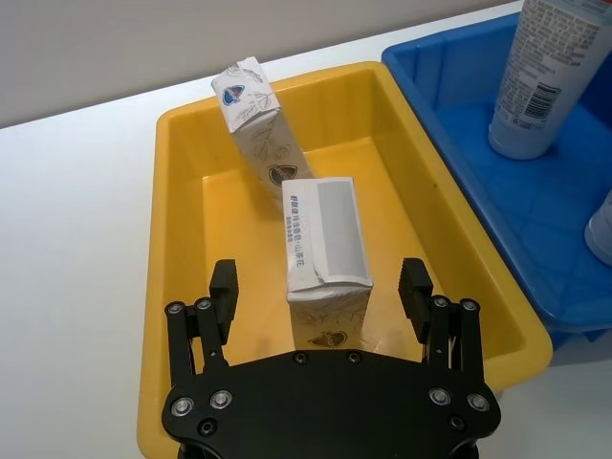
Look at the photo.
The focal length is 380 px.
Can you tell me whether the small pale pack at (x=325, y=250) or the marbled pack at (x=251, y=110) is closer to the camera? The small pale pack
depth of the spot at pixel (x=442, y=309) ~147 mm
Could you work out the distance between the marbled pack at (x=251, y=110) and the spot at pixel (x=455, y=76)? ~193 mm
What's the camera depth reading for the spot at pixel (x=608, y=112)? ~300 mm
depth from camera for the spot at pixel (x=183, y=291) ~231 mm
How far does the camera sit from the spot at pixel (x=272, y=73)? ~403 mm
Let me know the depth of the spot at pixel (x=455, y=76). ~309 mm
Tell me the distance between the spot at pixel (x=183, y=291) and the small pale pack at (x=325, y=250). ~118 mm
